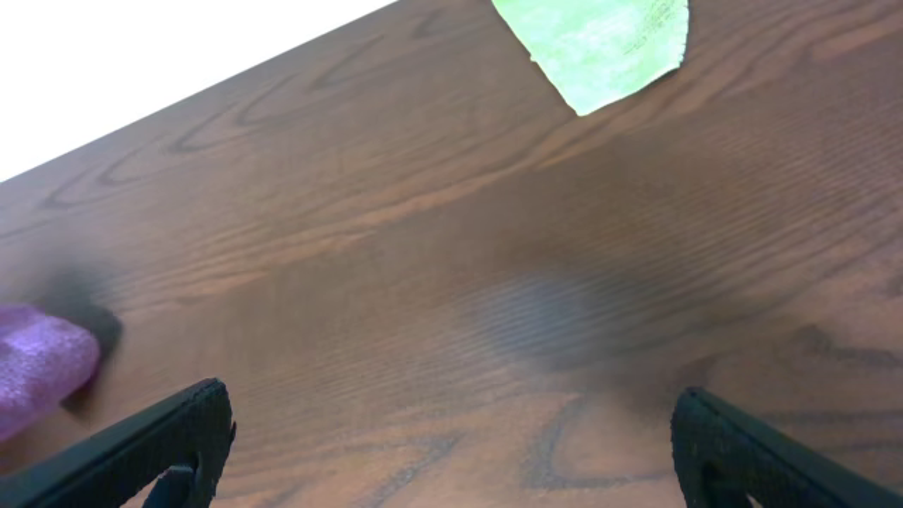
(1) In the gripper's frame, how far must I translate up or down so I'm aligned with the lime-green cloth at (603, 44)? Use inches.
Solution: Go 3 in up.
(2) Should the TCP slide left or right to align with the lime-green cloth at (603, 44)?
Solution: The lime-green cloth at (603, 44)? right.
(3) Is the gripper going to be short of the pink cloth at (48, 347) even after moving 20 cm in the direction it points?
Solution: Yes
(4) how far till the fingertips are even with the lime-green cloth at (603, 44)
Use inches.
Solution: 15 in.
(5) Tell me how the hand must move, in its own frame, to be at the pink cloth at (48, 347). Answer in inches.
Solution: You'd move 13 in left, 6 in down and 9 in forward.
